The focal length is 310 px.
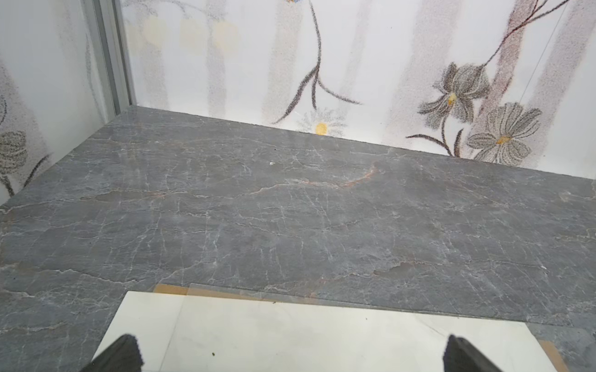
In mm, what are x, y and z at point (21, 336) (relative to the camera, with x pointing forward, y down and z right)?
(194, 88, -175)

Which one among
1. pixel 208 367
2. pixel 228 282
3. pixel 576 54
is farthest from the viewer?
pixel 576 54

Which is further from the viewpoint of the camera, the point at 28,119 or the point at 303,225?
the point at 28,119

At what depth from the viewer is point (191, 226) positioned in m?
0.283

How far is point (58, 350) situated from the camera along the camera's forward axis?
0.190 metres

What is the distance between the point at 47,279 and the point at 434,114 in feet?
1.625

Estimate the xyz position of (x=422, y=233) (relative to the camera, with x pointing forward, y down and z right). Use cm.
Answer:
(32.2, 4.5, 12.8)

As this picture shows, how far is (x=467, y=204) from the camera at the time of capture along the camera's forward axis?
37.5 cm

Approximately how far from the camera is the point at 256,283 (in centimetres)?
24.6

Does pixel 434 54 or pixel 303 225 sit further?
pixel 434 54

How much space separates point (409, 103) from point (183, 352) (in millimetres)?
423

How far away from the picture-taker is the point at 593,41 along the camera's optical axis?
41.3 cm

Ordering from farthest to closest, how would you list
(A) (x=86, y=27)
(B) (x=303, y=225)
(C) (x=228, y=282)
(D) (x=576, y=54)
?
1. (D) (x=576, y=54)
2. (A) (x=86, y=27)
3. (B) (x=303, y=225)
4. (C) (x=228, y=282)

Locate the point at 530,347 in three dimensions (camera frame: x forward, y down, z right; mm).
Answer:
(234, 112, 172)

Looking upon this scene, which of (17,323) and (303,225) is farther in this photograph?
(303,225)

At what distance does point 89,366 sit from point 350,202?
11.48 inches

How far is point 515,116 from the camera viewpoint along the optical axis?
1.535ft

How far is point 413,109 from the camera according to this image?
471mm

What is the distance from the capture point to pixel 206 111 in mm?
485

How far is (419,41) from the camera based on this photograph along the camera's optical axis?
42.3 cm

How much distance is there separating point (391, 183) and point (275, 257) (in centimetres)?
19.2

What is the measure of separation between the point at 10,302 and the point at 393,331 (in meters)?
0.268

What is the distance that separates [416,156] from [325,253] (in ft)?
0.806
